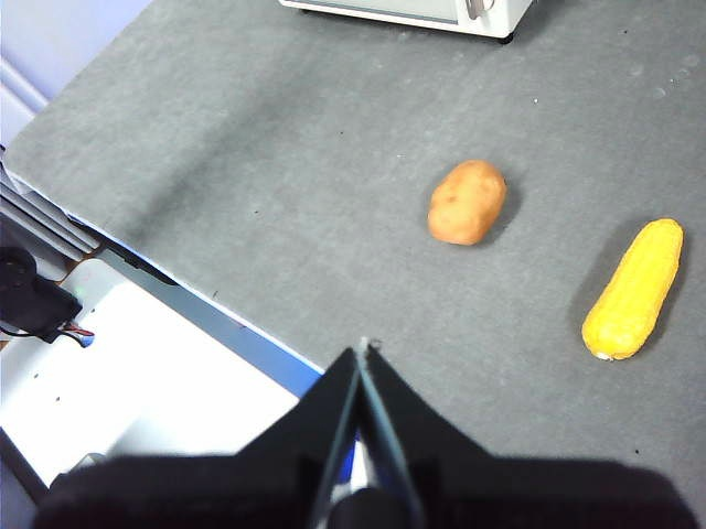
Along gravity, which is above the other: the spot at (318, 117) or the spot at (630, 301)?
spot at (630, 301)
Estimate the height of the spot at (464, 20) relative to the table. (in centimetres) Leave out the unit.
4.7
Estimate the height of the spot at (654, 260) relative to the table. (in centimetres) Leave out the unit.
4.0
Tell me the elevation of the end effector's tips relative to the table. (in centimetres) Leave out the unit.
30.0
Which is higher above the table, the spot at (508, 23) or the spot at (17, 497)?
spot at (17, 497)
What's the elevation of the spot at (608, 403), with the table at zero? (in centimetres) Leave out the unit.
0.0
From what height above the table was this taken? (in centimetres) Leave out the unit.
42.4
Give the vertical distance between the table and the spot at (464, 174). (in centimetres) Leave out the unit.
5.4
